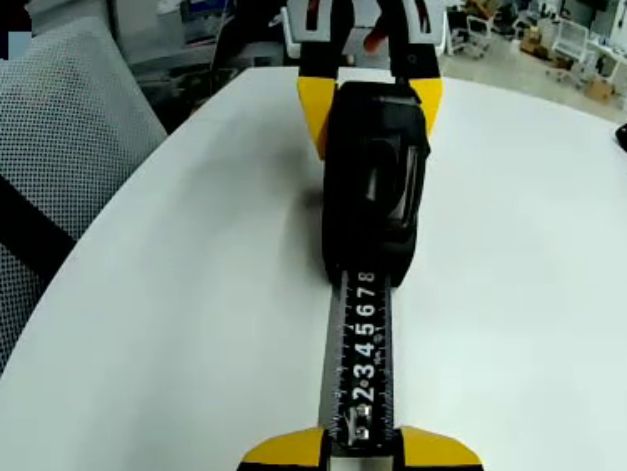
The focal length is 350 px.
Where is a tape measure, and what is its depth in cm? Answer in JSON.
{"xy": [364, 423], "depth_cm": 11.7}
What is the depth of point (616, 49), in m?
2.93
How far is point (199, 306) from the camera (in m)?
0.16
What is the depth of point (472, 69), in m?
2.73
